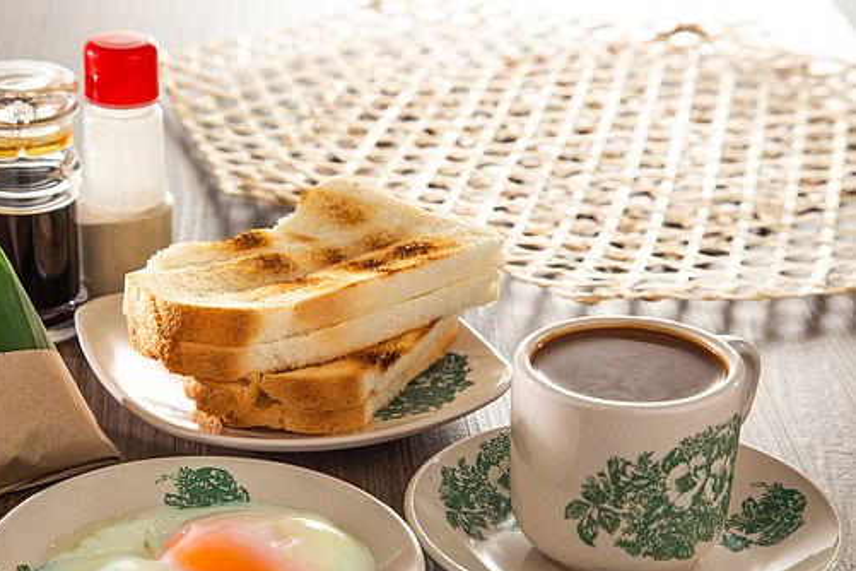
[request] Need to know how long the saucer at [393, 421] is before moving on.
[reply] Roughly 15 centimeters at its longest.
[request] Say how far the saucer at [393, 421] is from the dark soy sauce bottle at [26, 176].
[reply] Roughly 19 centimeters.
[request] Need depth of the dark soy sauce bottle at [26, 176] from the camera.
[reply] Depth: 93 centimeters.
